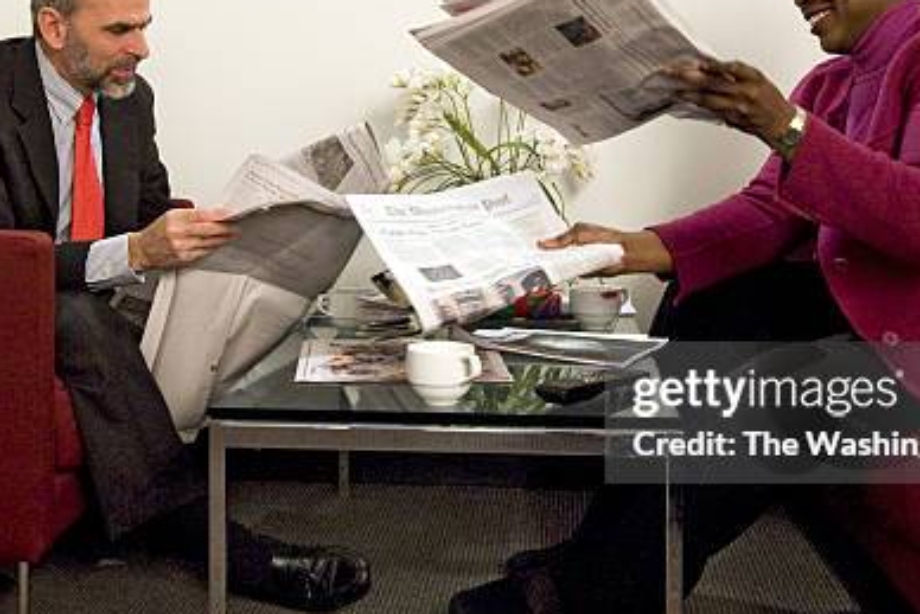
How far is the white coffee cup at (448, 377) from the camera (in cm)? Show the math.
Opposite edges: (405, 372), (481, 372)
True size ~ 9.0 cm
Size in pixels = 481 - 405 = 76 px
Focal length ~ 1280 px
Distance = focal length * true size / size in pixels = 1280 * 9.0 / 76 = 151.6 cm
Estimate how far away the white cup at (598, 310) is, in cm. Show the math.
Opposite edges: (567, 302), (628, 302)
True size ~ 10.2 cm
Size in pixels = 628 - 567 = 61 px
Distance = focal length * true size / size in pixels = 1280 * 10.2 / 61 = 214.0 cm
